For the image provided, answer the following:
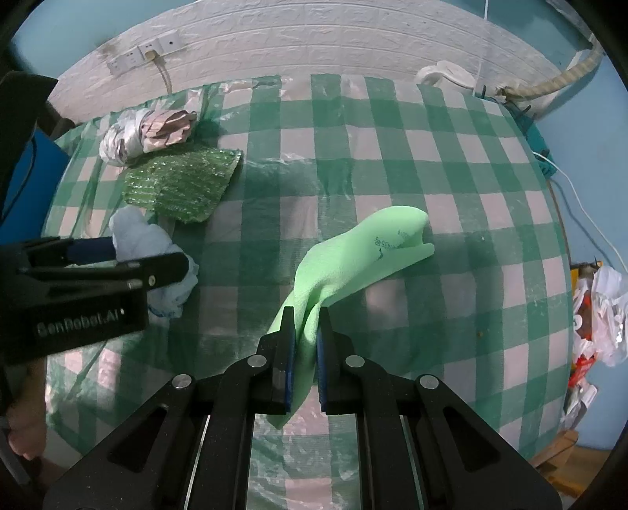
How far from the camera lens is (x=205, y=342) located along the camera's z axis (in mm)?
153

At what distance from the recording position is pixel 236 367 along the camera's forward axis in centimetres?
7.4

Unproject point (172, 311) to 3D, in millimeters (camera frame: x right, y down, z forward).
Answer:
(-89, 39, 145)

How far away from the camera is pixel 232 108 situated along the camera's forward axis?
0.200 metres

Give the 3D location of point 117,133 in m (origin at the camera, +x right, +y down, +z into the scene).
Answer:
(-0.172, -0.112, 0.154)

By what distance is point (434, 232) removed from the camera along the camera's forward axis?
0.169 m

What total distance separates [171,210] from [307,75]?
182 millimetres

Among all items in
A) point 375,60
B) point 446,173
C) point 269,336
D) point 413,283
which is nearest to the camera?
point 269,336

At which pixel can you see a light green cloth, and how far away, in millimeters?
[365,255], 130 millimeters

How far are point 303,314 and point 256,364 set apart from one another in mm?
43

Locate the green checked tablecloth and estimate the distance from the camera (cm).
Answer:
(393, 137), 19.1 cm

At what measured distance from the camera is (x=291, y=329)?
0.324ft

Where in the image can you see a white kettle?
[444,75]

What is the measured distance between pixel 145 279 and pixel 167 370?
8.8 cm

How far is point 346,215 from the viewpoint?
0.178 m

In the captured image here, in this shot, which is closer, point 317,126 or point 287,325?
point 287,325

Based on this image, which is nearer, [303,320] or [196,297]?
[303,320]

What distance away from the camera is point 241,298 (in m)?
0.164

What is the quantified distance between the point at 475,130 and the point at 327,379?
0.882 feet

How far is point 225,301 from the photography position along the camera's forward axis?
16.3cm
